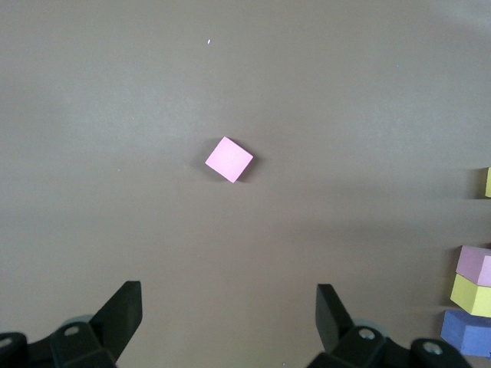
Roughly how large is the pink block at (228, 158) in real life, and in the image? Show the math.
Real span ~ 6.3 cm
Endpoints: (215, 149), (243, 170)
Span in the image = sqrt((243 - 215)**2 + (170 - 149)**2) = 35 px
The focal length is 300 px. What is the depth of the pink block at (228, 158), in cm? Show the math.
Distance = focal length * real span / span in the image = 300 * 6.3 / 35 = 54.0 cm
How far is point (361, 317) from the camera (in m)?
0.633
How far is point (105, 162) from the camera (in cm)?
59.7
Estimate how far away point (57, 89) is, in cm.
57.8
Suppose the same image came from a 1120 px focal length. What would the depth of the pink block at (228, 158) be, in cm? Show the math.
Distance = focal length * real span / span in the image = 1120 * 6.3 / 35 = 201.6 cm
